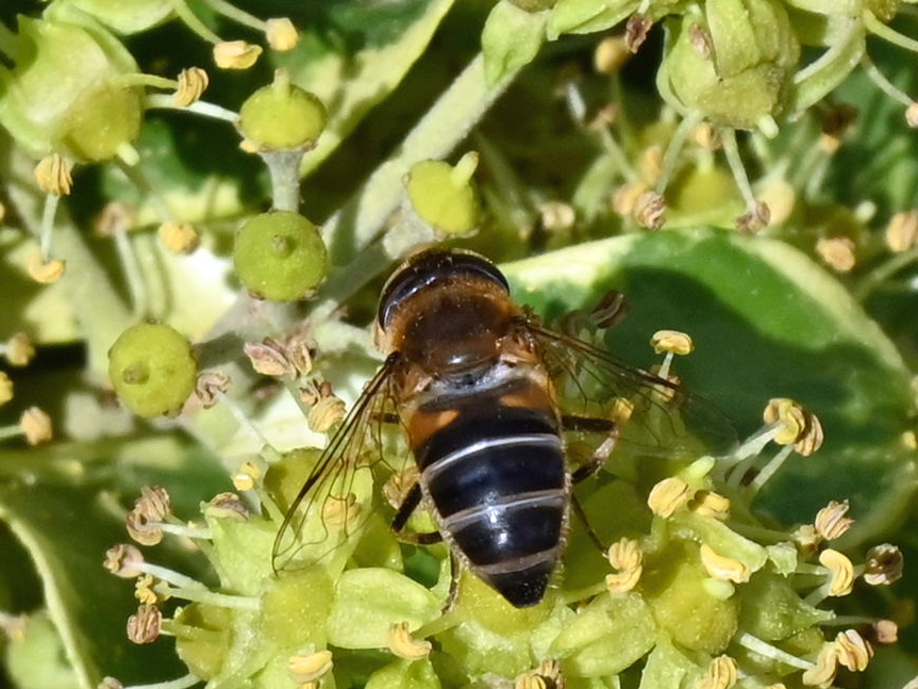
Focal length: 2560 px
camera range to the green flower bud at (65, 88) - 10.0 centimeters
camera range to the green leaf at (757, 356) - 10.8 centimeters
